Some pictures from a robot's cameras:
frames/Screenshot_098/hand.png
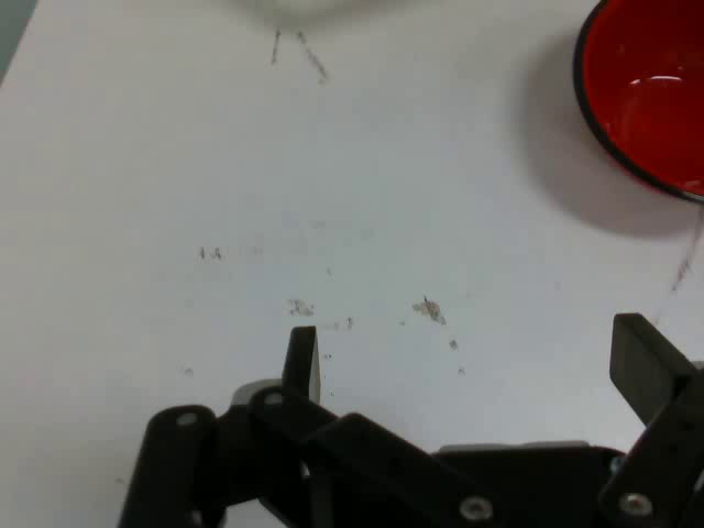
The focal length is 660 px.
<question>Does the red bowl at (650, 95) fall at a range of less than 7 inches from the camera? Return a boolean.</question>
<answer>False</answer>
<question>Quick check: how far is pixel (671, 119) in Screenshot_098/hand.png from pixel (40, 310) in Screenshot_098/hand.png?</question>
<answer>14.6 inches</answer>
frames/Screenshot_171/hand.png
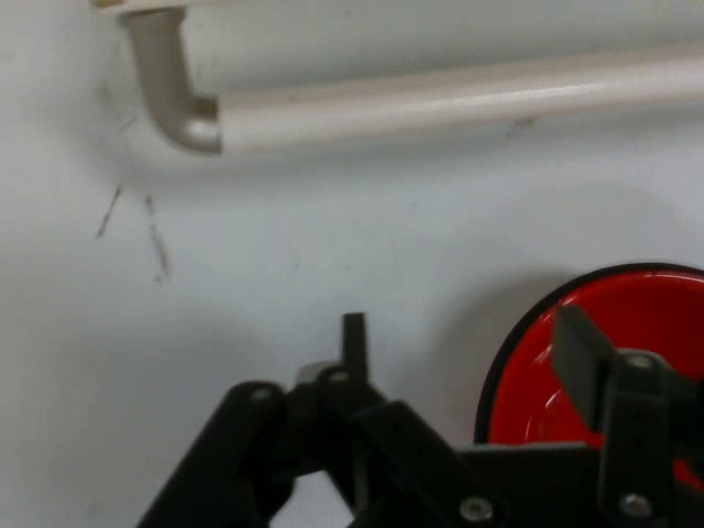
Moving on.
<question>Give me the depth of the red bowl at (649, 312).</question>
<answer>9.8 inches</answer>
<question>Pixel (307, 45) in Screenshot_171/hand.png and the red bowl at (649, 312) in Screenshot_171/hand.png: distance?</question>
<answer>6.7 inches</answer>
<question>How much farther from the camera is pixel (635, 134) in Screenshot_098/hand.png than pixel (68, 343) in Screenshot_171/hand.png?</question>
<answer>4.8 inches</answer>
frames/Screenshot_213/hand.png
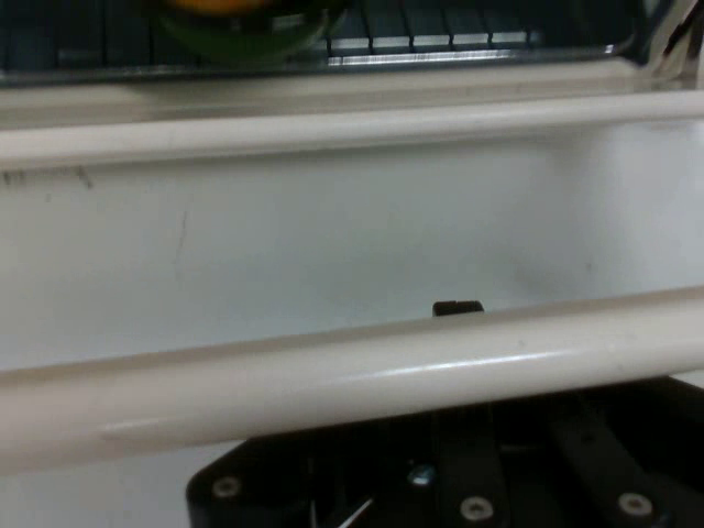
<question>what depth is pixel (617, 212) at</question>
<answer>12.0 inches</answer>
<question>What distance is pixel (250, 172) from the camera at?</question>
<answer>10.9 inches</answer>
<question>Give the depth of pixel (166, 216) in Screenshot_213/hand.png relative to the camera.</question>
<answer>10.6 inches</answer>
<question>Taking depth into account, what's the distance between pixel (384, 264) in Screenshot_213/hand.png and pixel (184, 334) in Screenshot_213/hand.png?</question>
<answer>3.4 inches</answer>
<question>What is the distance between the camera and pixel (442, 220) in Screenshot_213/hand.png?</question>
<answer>11.4 inches</answer>
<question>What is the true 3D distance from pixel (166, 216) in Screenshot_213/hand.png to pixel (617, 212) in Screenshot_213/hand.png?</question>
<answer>7.8 inches</answer>
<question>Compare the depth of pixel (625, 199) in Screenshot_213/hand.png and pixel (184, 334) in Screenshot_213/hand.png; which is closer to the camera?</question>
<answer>Pixel (184, 334) in Screenshot_213/hand.png</answer>
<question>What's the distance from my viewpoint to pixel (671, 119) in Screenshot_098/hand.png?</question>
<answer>15.4 inches</answer>
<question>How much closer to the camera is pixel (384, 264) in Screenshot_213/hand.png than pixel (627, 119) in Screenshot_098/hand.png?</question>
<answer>4.4 inches</answer>
